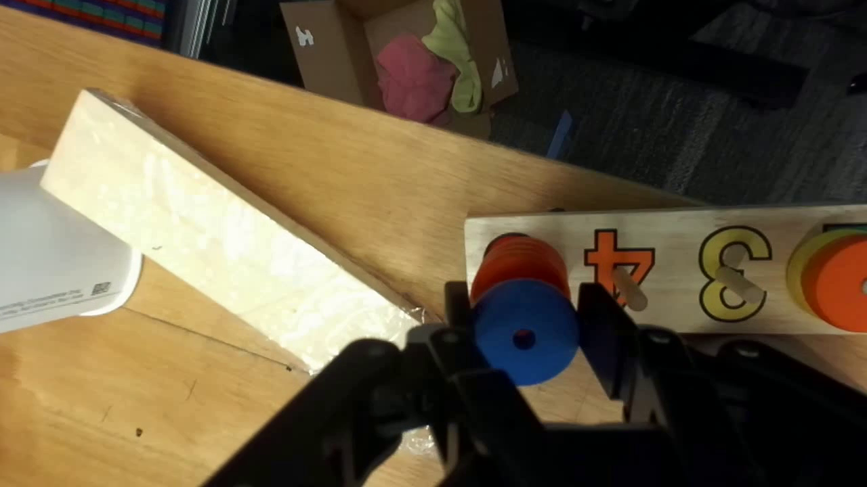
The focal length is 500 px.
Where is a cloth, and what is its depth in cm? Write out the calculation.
Pixel: (416, 76)
Edge pixels: (380, 73), (452, 84)
Size in the image = √((452 − 380)² + (84 − 73)²) = 73 px
Physical size ≈ 15.6 cm
Distance from the camera = focal length × physical size ÷ size in the image = 500 × 15.6 ÷ 73 = 106.8 cm
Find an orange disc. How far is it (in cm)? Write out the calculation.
Pixel: (835, 272)
Edge pixels: (834, 241), (834, 326)
Size in the image = 326 − 241 = 85 px
Physical size ≈ 3.1 cm
Distance from the camera = focal length × physical size ÷ size in the image = 500 × 3.1 ÷ 85 = 18.2 cm
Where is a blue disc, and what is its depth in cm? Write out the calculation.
Pixel: (525, 318)
Edge pixels: (497, 285), (558, 373)
Size in the image = √((558 − 497)² + (373 − 285)²) = 107 px
Physical size ≈ 3.5 cm
Distance from the camera = focal length × physical size ÷ size in the image = 500 × 3.5 ÷ 107 = 16.4 cm
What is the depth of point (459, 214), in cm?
23.3
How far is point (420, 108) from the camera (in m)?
1.024
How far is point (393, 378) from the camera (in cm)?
11.5
